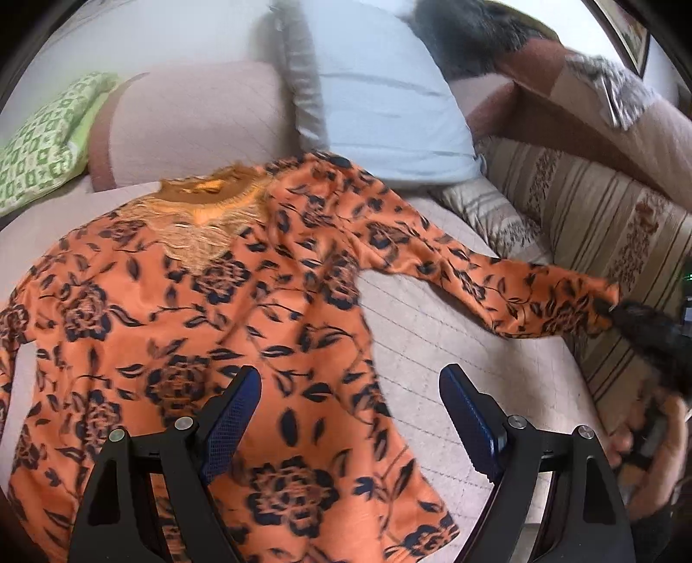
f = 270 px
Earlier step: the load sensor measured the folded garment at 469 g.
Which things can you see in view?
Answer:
I see a patterned garment, several cushions, a quilted surface, gripper fingers and part of a hand.
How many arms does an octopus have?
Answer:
Eight arms
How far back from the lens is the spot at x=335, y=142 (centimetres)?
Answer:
Depth: 42 centimetres.
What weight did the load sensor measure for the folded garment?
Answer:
469 g
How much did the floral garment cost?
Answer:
I can't tell from the photo.
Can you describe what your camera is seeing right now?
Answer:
An orange garment with a dark floral pattern is spread out on a pale quilted surface with cushions behind it, and black gripper fingers are in the foreground.
